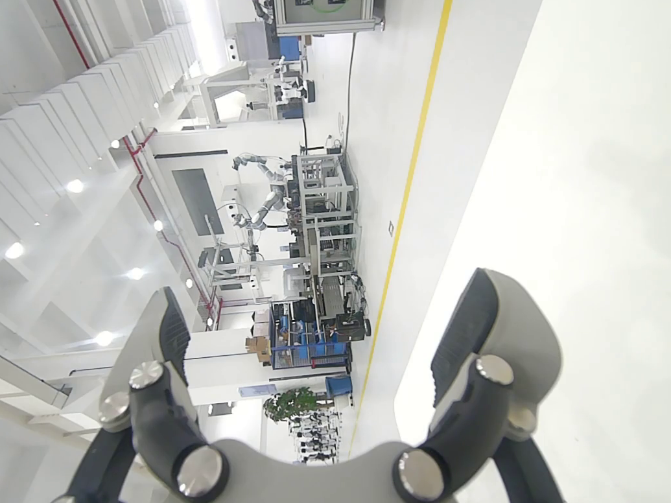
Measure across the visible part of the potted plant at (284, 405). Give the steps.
True span ≈ 113.8 cm
Endpoints: (264, 412), (318, 394)
Apparent span = √((318 - 264)² + (412 - 394)²) = 57 px
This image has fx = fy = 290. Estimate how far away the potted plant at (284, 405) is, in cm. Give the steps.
Depth = focal length · true span / apparent span = 290 · 113.8 / 57 = 579.0 cm
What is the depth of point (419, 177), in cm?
208.2
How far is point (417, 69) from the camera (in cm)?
194.7
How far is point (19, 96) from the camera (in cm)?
372.3
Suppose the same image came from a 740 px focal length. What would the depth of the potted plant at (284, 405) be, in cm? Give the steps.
Depth = focal length · true span / apparent span = 740 · 113.8 / 57 = 1477.4 cm
